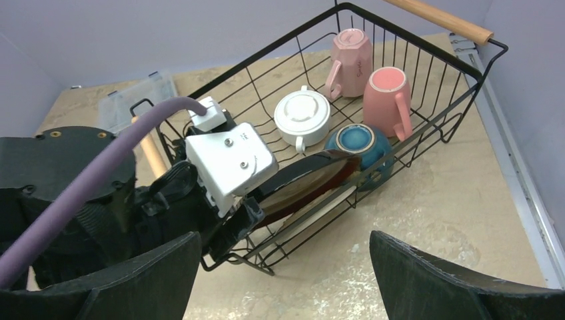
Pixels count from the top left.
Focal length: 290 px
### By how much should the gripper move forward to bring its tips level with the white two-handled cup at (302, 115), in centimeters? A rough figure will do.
37

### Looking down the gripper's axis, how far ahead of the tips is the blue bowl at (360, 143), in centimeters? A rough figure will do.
27

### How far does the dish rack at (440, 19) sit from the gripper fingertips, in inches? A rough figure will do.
16

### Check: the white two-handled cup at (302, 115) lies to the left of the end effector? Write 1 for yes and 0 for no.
0

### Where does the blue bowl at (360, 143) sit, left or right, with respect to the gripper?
right

